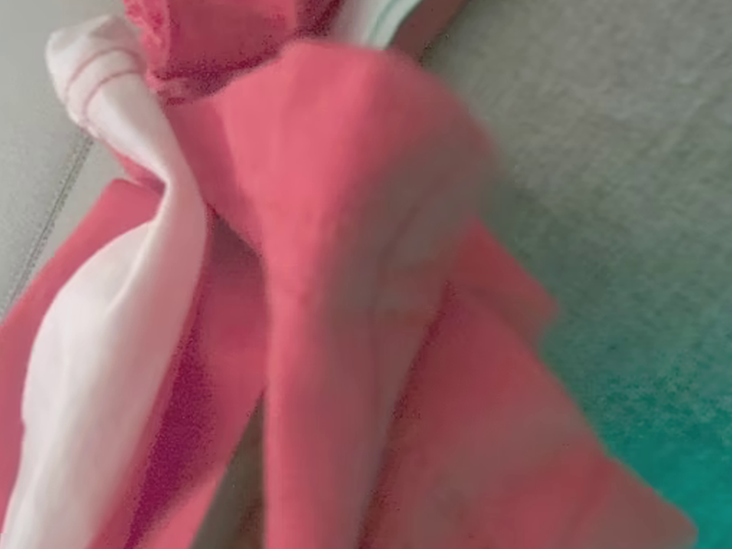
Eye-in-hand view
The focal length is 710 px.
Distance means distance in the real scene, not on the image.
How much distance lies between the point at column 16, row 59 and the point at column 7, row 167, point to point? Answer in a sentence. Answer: The actual distance between the point at column 16, row 59 and the point at column 7, row 167 is close to 179 mm.
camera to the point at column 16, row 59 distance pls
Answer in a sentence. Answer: In this image, the depth of the point at column 16, row 59 is roughly 701 mm.
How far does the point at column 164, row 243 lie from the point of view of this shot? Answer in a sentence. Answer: In camera coordinates, the point at column 164, row 243 has a depth of 108 mm.
